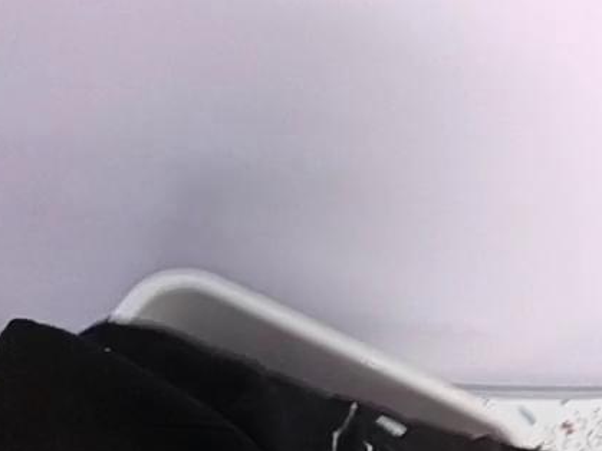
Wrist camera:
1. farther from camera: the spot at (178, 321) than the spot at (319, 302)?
No
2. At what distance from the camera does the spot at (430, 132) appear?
26.5 cm
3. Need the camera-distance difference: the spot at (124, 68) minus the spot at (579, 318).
-16.3 cm
